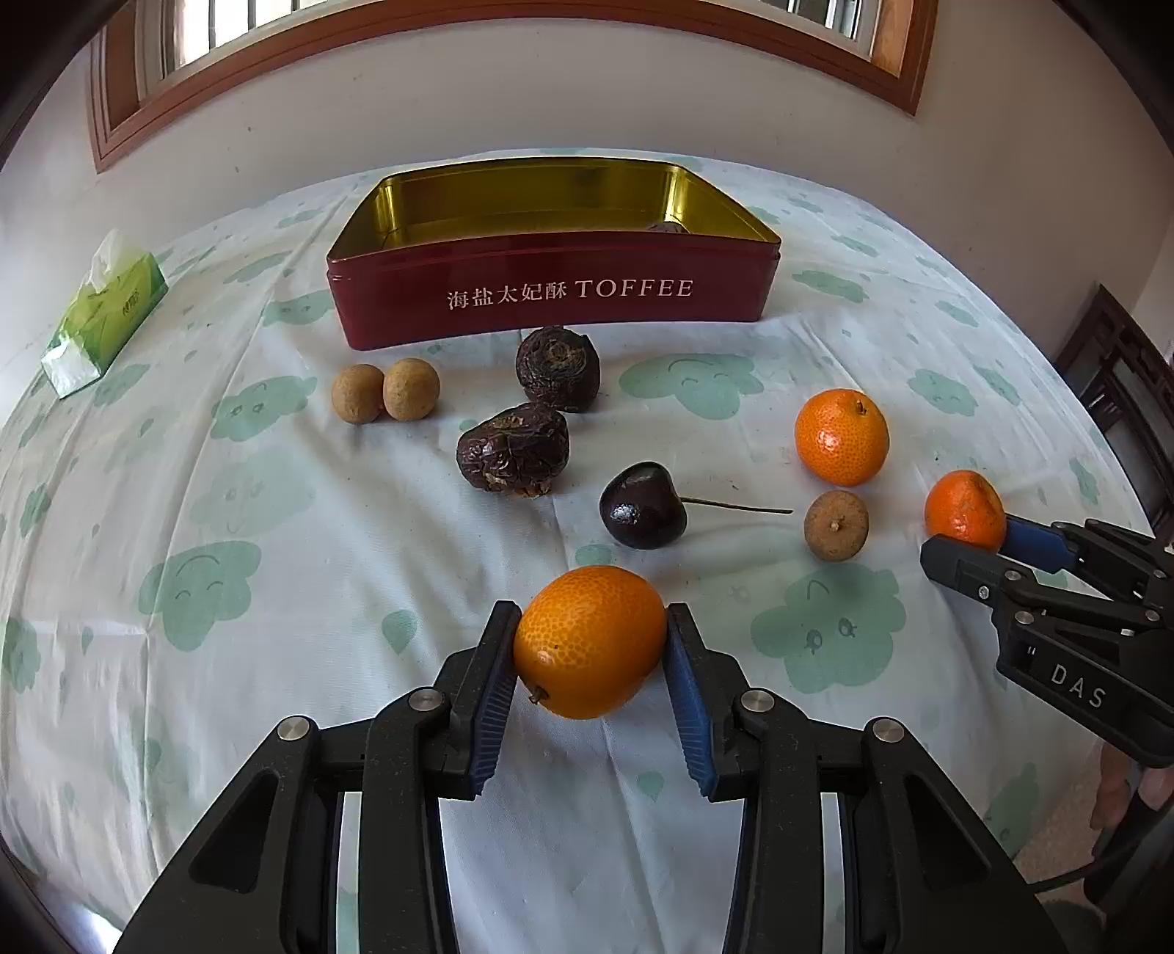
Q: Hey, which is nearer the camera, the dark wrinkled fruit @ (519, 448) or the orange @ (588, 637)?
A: Comparing the dark wrinkled fruit @ (519, 448) and the orange @ (588, 637), the smaller distance from the camera belongs to the orange.
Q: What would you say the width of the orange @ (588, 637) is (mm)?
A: A grasp on the orange @ (588, 637) requires a jaw opening of about 33 mm.
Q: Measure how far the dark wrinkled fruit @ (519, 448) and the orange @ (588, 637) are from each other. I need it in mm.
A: The distance separating the dark wrinkled fruit @ (519, 448) and the orange @ (588, 637) is roughly 62 mm.
